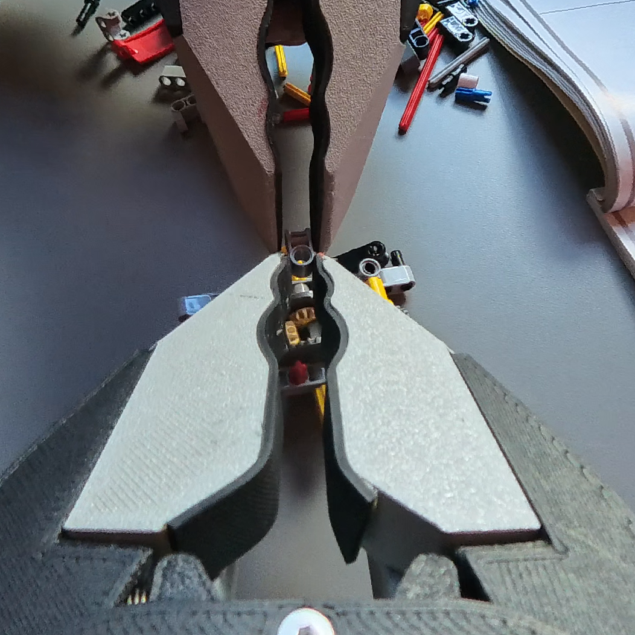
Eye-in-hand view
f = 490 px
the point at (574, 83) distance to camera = 19 centimetres
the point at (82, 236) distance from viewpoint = 22 centimetres
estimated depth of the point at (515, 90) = 23 centimetres
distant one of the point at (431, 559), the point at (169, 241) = the point at (169, 241)
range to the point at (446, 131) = 22 centimetres
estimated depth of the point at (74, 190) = 23 centimetres
